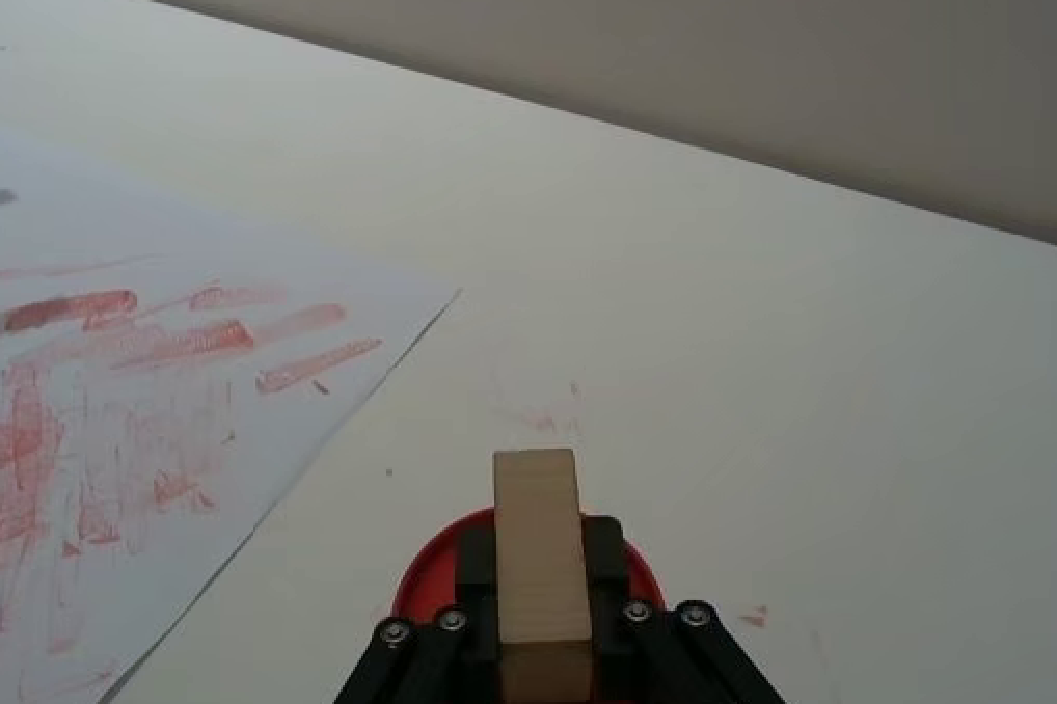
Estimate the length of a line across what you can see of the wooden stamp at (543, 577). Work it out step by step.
Physical size ≈ 1.7 cm
Edges: (495, 580), (586, 575)
Apparent size = √((586 - 495)² + (580 - 575)²) = 91 px
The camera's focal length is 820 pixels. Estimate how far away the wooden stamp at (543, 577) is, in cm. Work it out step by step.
Distance from the camera = focal length × physical size / apparent size = 820 × 1.7 / 91 = 15.3 cm
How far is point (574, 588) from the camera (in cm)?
14.9
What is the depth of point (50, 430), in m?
0.240
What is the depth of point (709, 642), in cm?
13.8
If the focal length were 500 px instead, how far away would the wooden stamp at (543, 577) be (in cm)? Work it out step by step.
Distance from the camera = focal length × physical size / apparent size = 500 × 1.7 / 91 = 9.3 cm
